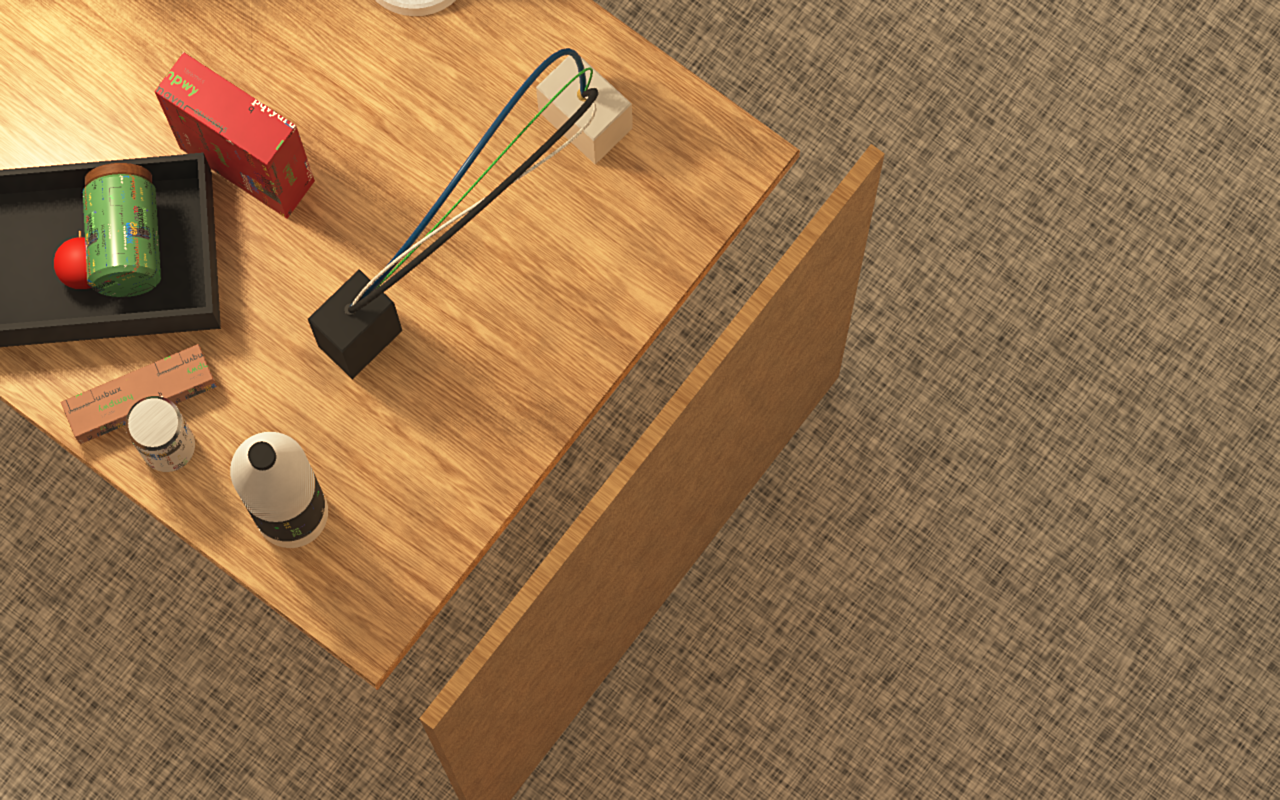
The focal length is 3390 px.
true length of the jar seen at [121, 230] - 0.16 metres
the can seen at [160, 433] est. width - 0.06 metres
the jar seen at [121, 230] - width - 0.08 metres
